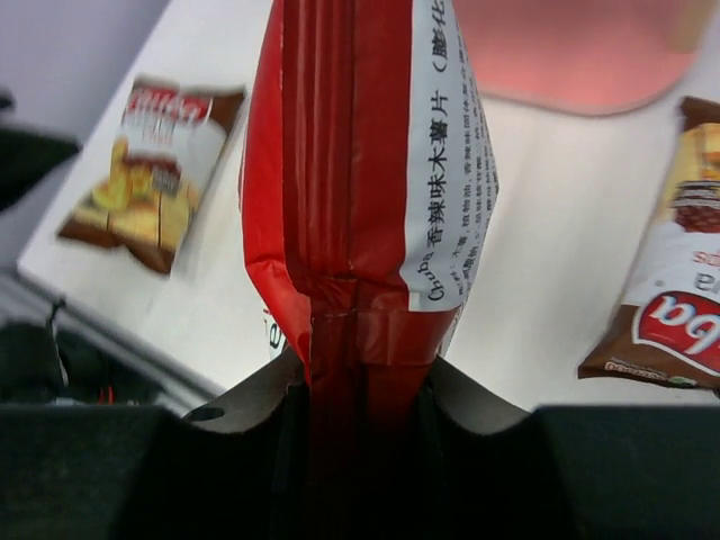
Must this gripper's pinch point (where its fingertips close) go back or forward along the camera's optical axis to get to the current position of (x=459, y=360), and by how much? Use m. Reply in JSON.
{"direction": "forward", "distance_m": 0.297}

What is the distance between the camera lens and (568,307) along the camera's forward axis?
430 millimetres

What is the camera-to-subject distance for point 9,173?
288 mm

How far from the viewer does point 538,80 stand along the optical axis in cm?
48.6

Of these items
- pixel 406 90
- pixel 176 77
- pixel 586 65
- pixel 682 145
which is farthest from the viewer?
pixel 176 77

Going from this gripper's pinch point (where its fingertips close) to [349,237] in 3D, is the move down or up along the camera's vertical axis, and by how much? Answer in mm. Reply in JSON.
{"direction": "up", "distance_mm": 26}

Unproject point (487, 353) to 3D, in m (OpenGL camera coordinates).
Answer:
(0.123, -0.079, -0.440)

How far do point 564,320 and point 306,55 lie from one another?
41.8 cm

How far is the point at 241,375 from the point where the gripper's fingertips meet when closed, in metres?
0.41

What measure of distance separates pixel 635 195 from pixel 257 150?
1.532 ft

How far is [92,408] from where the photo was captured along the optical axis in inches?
1.36

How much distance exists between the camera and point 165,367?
552 mm

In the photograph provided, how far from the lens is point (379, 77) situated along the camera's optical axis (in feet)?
0.24

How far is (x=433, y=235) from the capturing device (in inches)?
3.21

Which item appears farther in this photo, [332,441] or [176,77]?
[176,77]

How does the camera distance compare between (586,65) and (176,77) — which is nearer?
(586,65)

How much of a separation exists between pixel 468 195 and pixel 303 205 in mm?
31

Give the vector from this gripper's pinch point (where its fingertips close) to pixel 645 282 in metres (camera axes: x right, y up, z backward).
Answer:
(0.238, 0.013, -0.218)

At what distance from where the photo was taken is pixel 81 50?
70.2cm

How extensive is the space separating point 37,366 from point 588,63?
0.67m

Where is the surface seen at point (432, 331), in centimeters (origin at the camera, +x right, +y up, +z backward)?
(1.3, -1.1, -8.7)

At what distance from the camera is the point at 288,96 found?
74mm

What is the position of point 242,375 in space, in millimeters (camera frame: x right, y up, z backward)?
(-143, -118, -516)

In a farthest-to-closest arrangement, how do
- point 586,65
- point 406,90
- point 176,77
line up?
1. point 176,77
2. point 586,65
3. point 406,90

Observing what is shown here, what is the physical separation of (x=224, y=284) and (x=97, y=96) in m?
0.46

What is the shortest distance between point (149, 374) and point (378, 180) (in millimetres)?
567

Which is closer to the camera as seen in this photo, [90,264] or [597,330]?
[597,330]
